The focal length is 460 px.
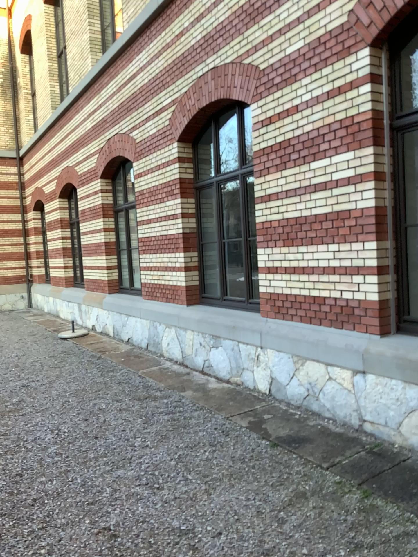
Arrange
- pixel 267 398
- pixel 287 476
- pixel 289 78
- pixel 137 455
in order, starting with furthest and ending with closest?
pixel 267 398, pixel 289 78, pixel 137 455, pixel 287 476

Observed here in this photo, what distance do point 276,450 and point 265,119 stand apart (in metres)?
3.22

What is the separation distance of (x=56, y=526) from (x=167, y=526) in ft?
2.30

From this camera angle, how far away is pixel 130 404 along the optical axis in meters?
4.89

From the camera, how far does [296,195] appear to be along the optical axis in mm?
4477

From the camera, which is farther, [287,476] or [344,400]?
[344,400]

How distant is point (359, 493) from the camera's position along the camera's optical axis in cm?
298

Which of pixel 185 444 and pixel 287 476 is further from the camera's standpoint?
pixel 185 444

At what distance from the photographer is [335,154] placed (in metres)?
4.04

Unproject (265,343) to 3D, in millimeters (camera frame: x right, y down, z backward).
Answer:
(617, 766, -4902)

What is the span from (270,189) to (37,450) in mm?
3328

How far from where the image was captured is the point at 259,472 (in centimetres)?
332

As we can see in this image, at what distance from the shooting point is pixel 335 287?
416cm

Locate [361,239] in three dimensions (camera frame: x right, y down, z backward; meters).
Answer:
(1.31, -0.28, -3.89)

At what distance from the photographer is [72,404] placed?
16.4ft

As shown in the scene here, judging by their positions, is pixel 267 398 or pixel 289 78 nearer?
pixel 289 78

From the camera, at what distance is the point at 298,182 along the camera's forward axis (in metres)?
4.44

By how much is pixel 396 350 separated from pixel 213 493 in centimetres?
176

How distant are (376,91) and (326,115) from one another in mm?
469

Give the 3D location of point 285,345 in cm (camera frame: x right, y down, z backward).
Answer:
(79, 75, -466)

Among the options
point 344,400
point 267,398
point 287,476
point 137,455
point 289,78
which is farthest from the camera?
point 267,398

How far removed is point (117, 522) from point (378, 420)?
218 cm

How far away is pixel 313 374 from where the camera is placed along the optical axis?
14.3 feet
